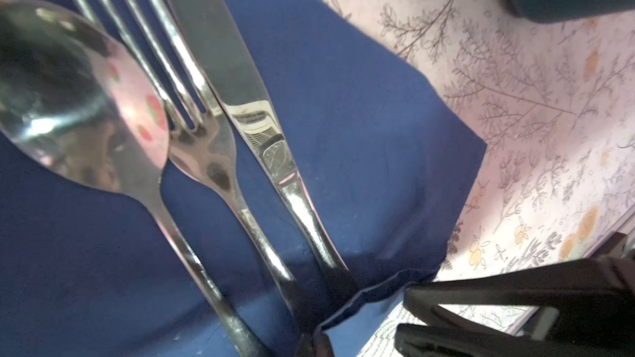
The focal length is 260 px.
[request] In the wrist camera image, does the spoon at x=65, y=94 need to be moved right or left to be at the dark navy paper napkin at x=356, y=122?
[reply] right
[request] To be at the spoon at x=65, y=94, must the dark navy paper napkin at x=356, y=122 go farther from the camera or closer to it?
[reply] closer
